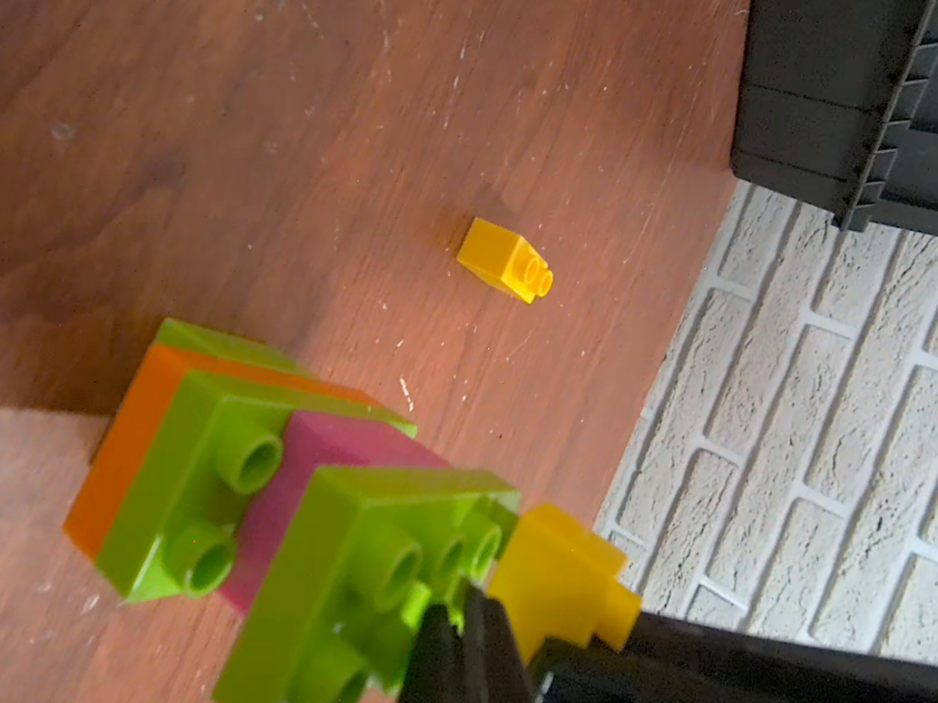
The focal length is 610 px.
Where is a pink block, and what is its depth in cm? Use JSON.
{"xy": [312, 435], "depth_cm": 9.9}
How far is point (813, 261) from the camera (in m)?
0.63
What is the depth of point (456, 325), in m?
0.22
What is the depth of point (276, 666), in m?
0.07
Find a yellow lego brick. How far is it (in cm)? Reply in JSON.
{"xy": [501, 257], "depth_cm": 20.0}
